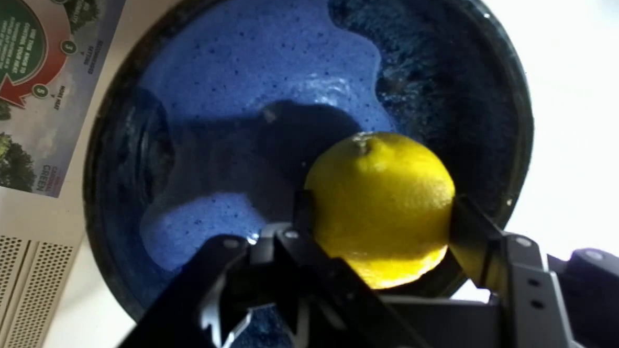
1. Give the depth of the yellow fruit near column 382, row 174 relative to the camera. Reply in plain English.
The z-distance from the camera to the yellow fruit near column 382, row 174 is 15.1 centimetres.
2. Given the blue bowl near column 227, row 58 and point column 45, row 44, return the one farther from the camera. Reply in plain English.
Between point column 45, row 44 and the blue bowl near column 227, row 58, the one that lies farther from the camera is point column 45, row 44.
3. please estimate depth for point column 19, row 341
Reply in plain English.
The depth of point column 19, row 341 is 40.9 centimetres.
